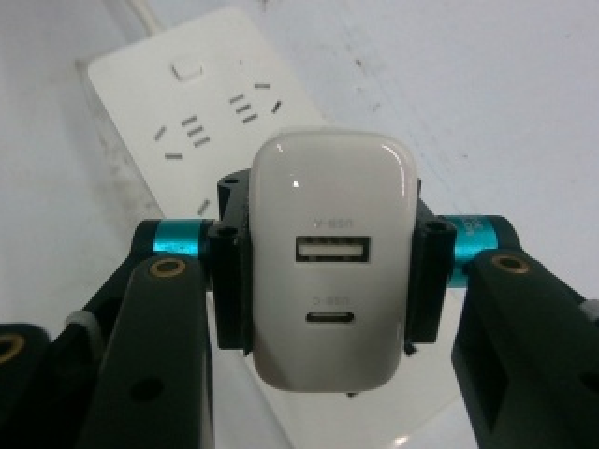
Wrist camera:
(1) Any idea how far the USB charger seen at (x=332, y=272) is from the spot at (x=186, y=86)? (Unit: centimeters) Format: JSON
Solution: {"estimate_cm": 13.9}
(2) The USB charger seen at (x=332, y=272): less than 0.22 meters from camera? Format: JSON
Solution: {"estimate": true}
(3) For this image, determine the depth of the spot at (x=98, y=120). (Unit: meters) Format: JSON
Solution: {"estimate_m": 0.211}
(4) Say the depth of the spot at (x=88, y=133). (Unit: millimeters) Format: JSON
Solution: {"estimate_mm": 209}
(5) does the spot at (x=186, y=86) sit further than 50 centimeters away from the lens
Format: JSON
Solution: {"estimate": false}
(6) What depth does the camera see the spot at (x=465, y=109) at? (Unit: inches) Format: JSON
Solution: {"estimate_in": 9.4}
